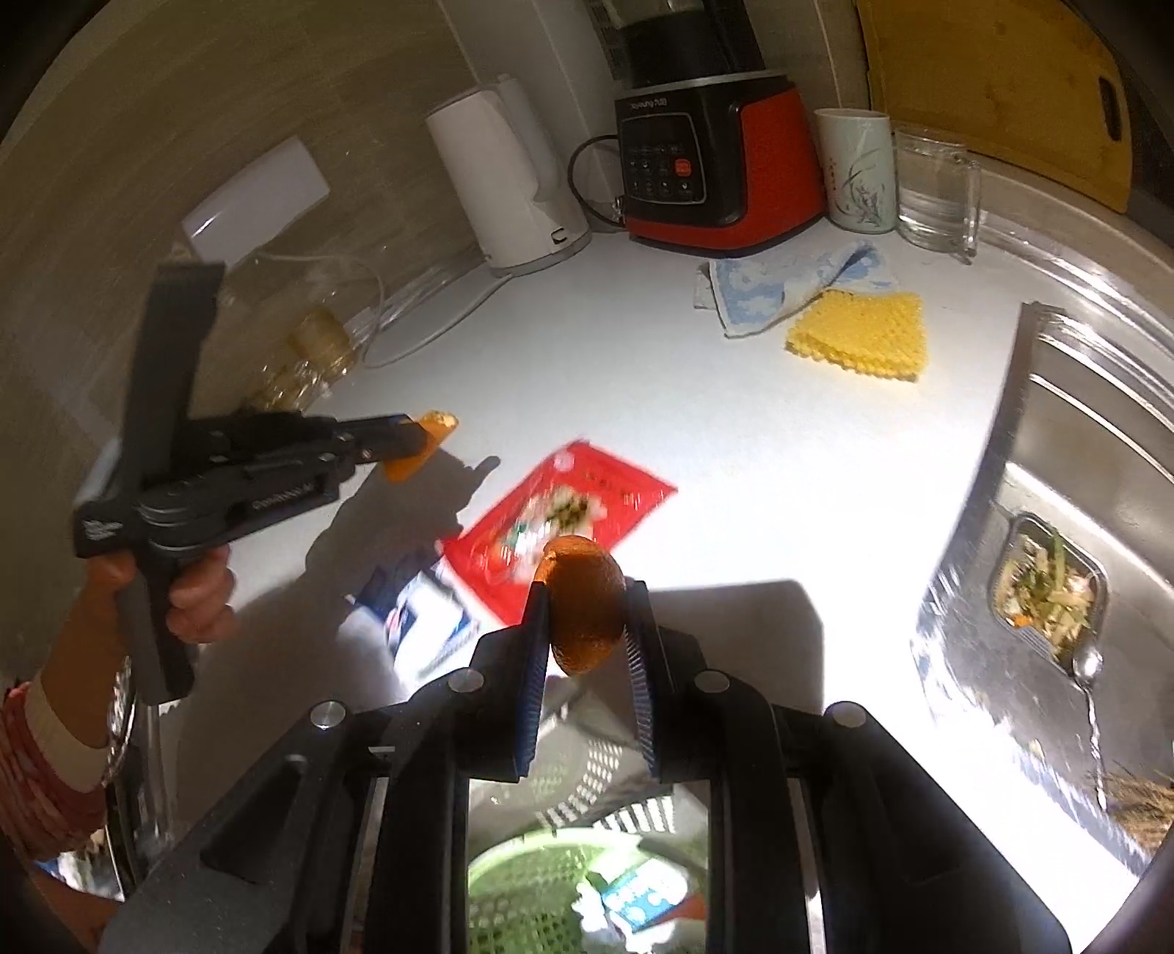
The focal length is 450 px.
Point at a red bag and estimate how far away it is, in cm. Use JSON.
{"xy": [580, 492], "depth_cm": 26.2}
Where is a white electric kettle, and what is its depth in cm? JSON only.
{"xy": [499, 157], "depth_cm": 41.5}
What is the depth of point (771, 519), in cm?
21.9
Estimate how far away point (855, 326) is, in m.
0.268
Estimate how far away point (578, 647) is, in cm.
12.2
